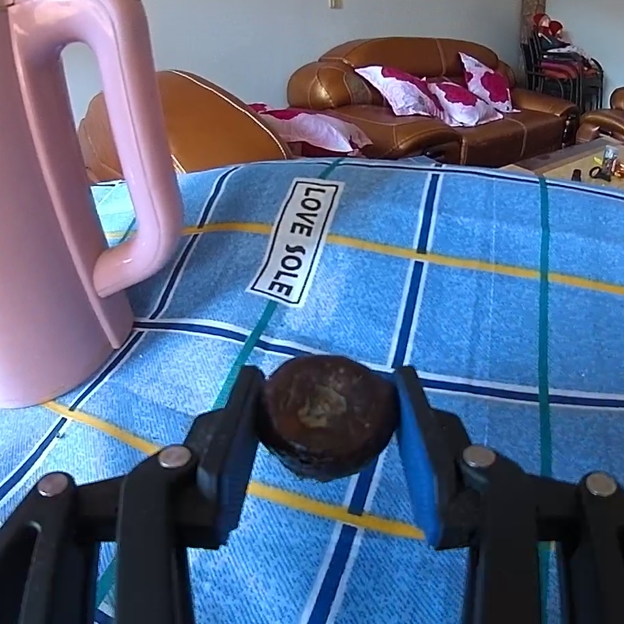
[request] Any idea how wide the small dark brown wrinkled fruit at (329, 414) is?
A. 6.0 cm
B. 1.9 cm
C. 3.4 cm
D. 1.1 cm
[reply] C
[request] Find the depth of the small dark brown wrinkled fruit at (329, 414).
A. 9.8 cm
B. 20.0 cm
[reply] A
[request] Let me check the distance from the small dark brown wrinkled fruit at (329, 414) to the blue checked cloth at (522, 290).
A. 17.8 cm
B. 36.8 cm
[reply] A
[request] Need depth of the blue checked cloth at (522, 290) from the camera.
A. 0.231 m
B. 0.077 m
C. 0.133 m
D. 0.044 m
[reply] A
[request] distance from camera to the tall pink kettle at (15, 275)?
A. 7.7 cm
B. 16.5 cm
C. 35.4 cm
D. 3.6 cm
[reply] B
